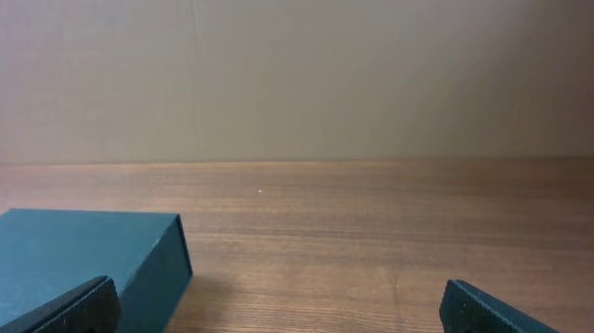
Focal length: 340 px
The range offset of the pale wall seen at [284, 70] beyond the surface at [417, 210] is 10.5 centimetres.
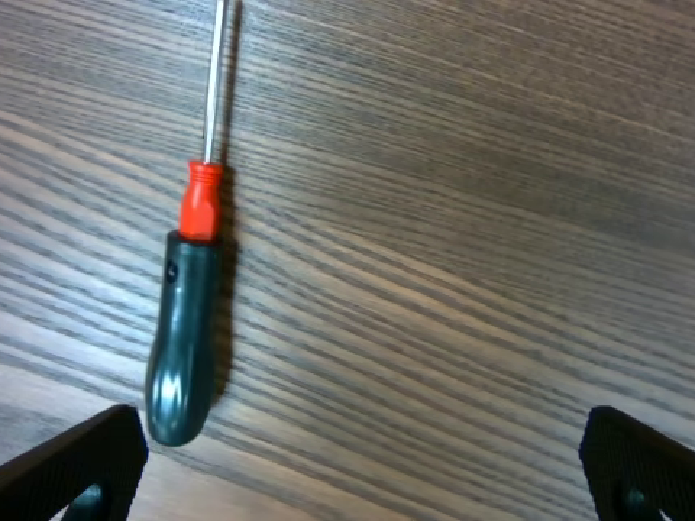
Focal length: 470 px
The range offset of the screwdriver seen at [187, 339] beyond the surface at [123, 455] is 6.1 centimetres.
